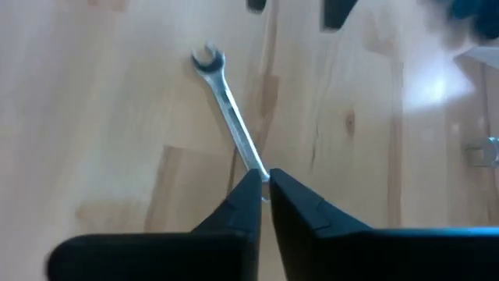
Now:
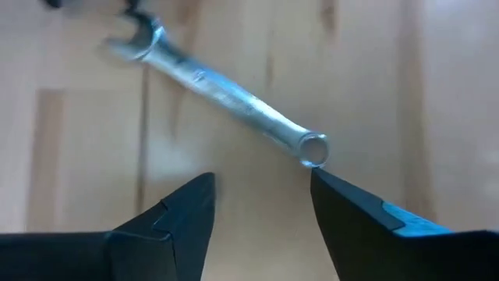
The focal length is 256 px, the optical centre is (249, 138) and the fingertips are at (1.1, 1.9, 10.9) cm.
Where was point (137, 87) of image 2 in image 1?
[230, 158]
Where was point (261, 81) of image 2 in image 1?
[308, 162]
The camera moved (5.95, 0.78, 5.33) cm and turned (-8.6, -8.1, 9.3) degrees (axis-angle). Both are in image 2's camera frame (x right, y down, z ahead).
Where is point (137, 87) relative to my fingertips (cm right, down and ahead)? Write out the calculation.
In image 1: (230, 158)
Lens distortion: small
With the camera's turn undone = (230, 158) rotated by (8.6, 8.1, -9.3) degrees = (267, 119)
Shift in x = 267 - 137 = 130 px
Pixels from centre = 267 - 249 = 18 px
Depth = (focal length * move right - pixels from centre * move ahead) / shift = (256 * 5.95 - 18 * 5.33) / 130 = (1523.2 - 95.94) / 130 = 1427.26 / 130 = 11.0 cm
Right of the camera = (x - centre x) * depth / focal length = (137 - 249) * 11.0 / 256 = -4.8 cm
Down from the camera = (y - centre y) * depth / focal length = (87 - 138) * 11.0 / 256 = -2.2 cm
Offset = (right, down, depth) - fingertips = (-4.8, -2.2, 11.0) - (1.1, 1.9, 10.9) = (-5.9, -4.1, 0.1) cm
If I closed now, would that point be between the fingertips? no
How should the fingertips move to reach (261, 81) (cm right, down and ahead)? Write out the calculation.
In image 1: (308, 162)
Lens distortion: small
With the camera's turn undone = (308, 162) rotated by (8.6, 8.1, -9.3) degrees = (348, 110)
Shift in x = 348 - 261 = 87 px
Pixels from centre = 348 - 249 = 99 px
Depth = (focal length * move right - pixels from centre * move ahead) / shift = (256 * 5.95 - 99 * 5.33) / 87 = (1523.2 - 527.67) / 87 = 995.53 / 87 = 11.4 cm
Right of the camera = (x - centre x) * depth / focal length = (261 - 249) * 11.4 / 256 = 0.5 cm
Down from the camera = (y - centre y) * depth / focal length = (81 - 138) * 11.4 / 256 = -2.5 cm
Offset = (right, down, depth) - fingertips = (0.5, -2.5, 11.4) - (1.1, 1.9, 10.9) = (-0.6, -4.4, 0.5) cm
If I closed now, would that point be between the fingertips? no
